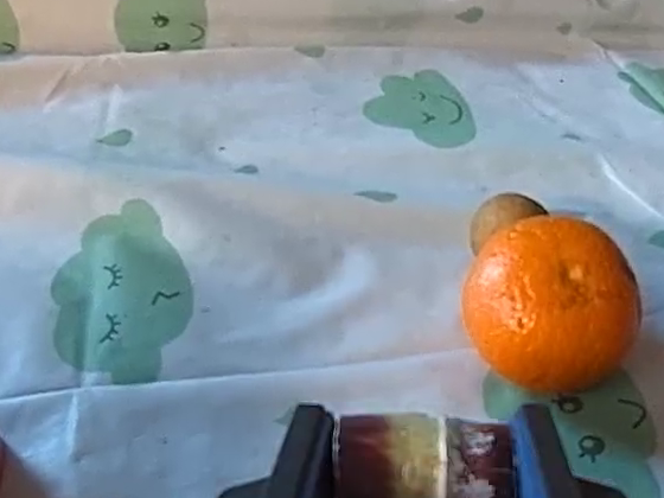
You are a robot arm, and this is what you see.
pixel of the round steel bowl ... not visible
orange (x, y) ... (550, 306)
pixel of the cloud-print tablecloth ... (229, 142)
